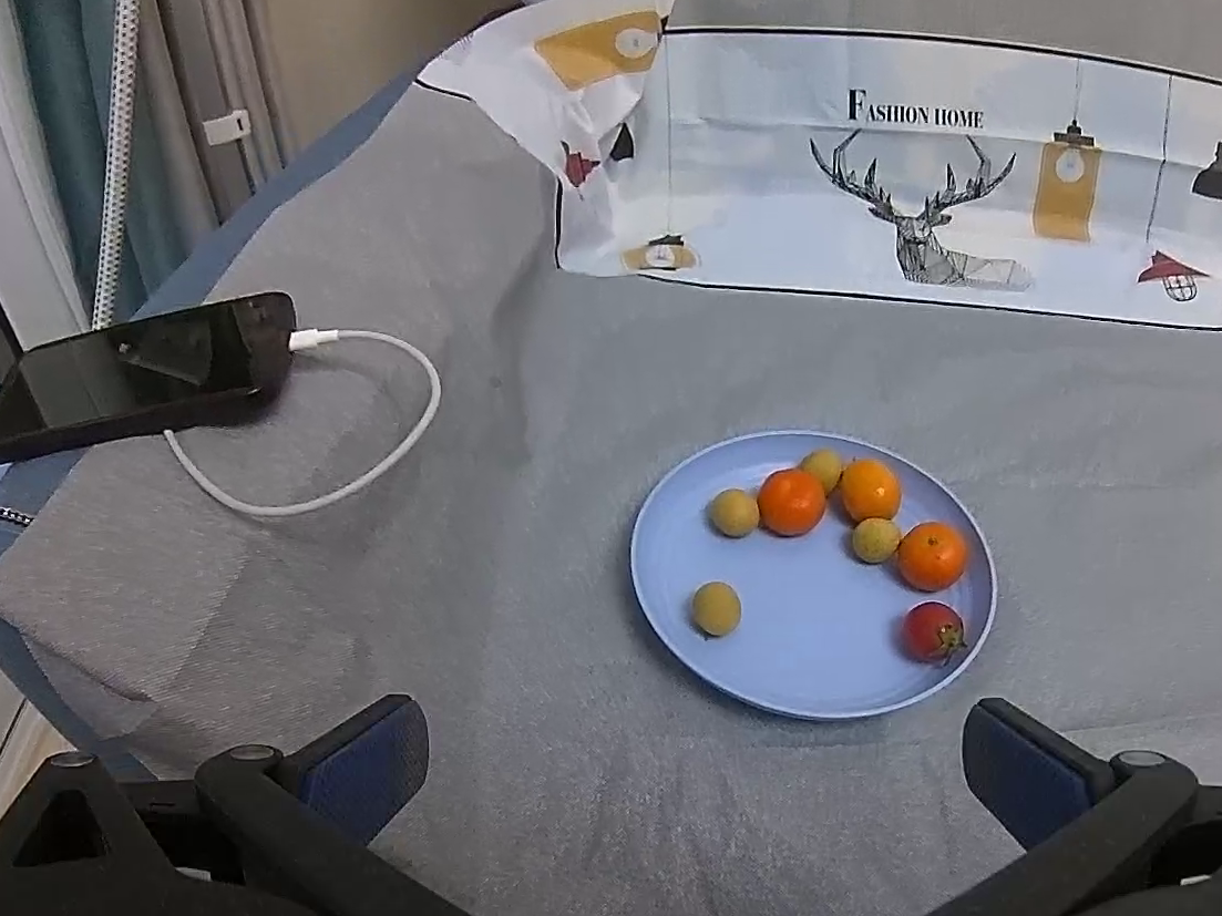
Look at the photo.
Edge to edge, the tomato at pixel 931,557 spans 1.6 inches.
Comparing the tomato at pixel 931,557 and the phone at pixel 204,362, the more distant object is the tomato.
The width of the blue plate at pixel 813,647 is 7.7 inches.
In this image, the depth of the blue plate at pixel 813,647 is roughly 16.3 inches.
